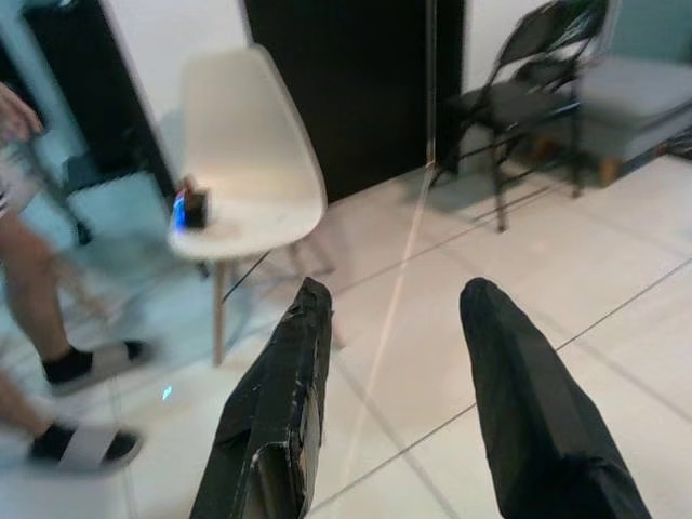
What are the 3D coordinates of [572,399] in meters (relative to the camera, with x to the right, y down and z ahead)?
(0.034, 0.022, 0.068)

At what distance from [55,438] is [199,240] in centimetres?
53.9

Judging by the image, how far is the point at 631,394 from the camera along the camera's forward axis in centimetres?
101.4

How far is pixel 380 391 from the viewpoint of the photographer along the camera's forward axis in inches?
42.59

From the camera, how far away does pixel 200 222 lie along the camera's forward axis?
104.1cm

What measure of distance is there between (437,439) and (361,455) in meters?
0.170

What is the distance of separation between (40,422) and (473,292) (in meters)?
1.185

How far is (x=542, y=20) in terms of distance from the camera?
4.160ft

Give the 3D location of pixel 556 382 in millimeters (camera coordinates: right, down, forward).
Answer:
(32, 19, 69)

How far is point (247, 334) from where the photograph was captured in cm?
128.8

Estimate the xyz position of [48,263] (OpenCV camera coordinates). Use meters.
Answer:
(-0.709, 0.011, 1.037)

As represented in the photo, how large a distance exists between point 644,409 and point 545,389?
1.154 meters

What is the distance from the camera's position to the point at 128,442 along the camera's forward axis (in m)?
1.015

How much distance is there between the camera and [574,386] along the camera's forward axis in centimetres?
7.4

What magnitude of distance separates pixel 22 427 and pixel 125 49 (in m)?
0.910

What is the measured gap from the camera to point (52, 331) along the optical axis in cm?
108.7

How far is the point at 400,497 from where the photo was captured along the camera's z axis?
0.886 metres

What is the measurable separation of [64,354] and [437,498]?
0.969 meters
